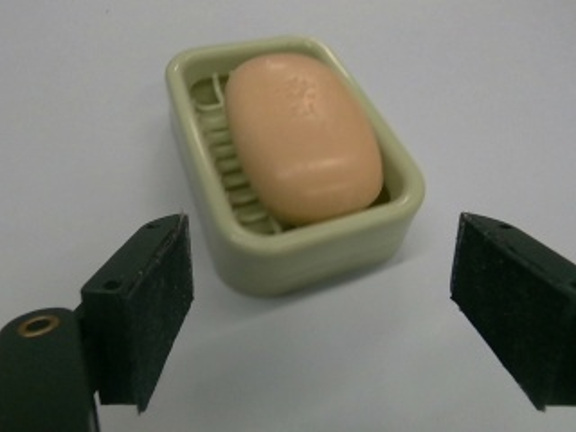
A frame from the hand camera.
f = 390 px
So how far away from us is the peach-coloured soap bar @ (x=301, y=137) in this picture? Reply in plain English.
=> The peach-coloured soap bar @ (x=301, y=137) sits about 5.8 inches away.
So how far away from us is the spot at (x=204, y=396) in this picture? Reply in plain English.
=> The spot at (x=204, y=396) sits about 5.4 inches away.
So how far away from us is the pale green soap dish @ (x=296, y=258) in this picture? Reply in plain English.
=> The pale green soap dish @ (x=296, y=258) sits about 5.7 inches away.
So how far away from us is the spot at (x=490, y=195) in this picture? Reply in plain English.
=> The spot at (x=490, y=195) sits about 7.9 inches away.
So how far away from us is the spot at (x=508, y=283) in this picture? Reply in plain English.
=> The spot at (x=508, y=283) sits about 3.1 inches away.
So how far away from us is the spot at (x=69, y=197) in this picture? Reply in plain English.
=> The spot at (x=69, y=197) sits about 7.1 inches away.
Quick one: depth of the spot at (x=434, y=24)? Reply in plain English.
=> The camera is 11.6 inches from the spot at (x=434, y=24).
